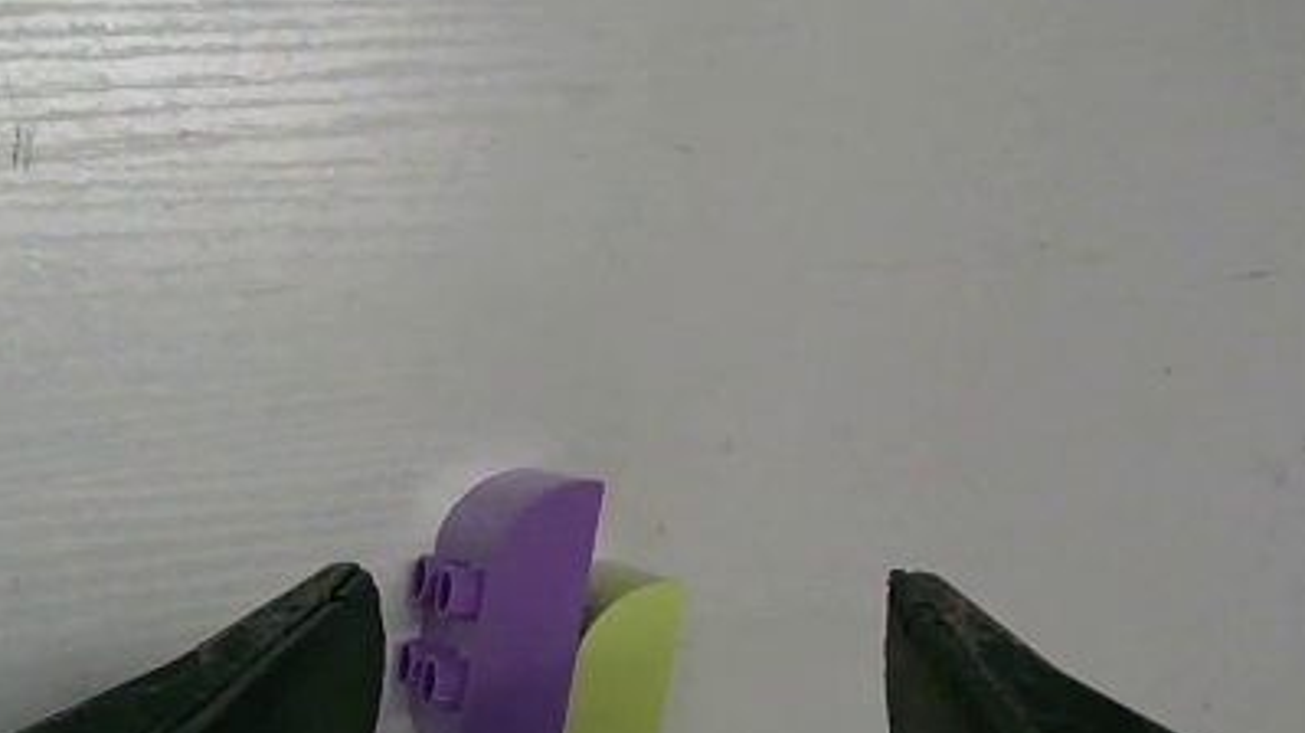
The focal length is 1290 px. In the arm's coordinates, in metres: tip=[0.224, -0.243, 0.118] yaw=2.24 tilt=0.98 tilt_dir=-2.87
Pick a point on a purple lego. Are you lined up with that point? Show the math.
Purple lego: at (498, 590)
Going straight down, the gripper lands at: (368, 536)
Gap right in the image: about 0.014 m
Gap up in the image: about -0.007 m
Image right, in the arm's axes = (cos(yaw), sin(yaw)) = (cos(2.24), sin(2.24)) = (-0.620, 0.784)
Image up, in the arm's axes = (-sin(yaw), cos(yaw)) = (-0.784, -0.620)
Move = gap right * image right + gap up * image up = 0.014 * (-0.620, 0.784) + (-0.007) * (-0.784, -0.620) = (-0.003, 0.015) m
Goal = tip + move = (0.224, -0.243) + (-0.003, 0.015) = (0.221, -0.228) m
Length of the move = sqrt((-0.003)^2 + 0.015^2) = 0.015 m
Lined up (within 0.02 m)? 0.015 < 0.02, so yes
